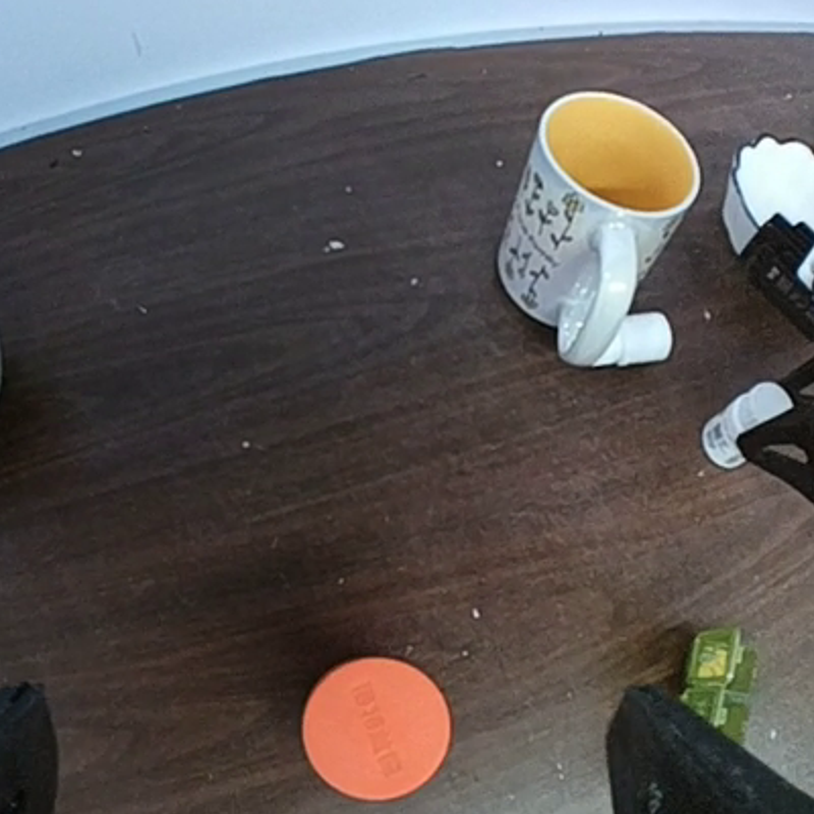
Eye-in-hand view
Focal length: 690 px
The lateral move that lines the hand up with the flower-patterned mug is 6 inches to the right.
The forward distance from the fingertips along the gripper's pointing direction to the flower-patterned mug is 12 inches.
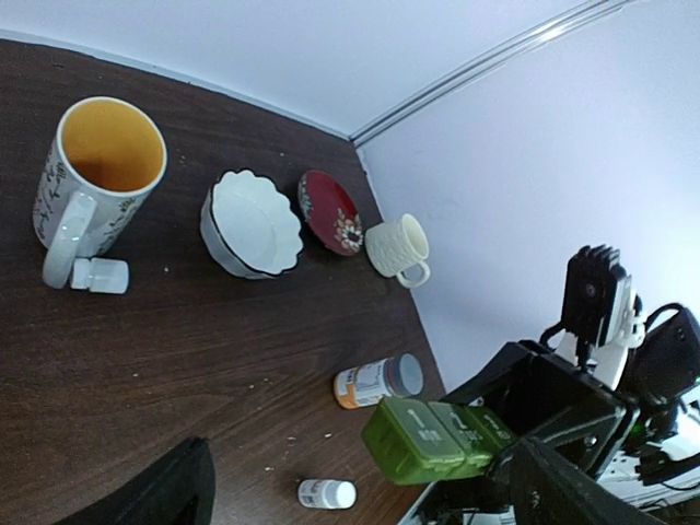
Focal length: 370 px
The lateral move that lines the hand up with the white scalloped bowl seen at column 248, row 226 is 6 inches to the left.
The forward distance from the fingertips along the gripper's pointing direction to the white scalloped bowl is 14 inches.
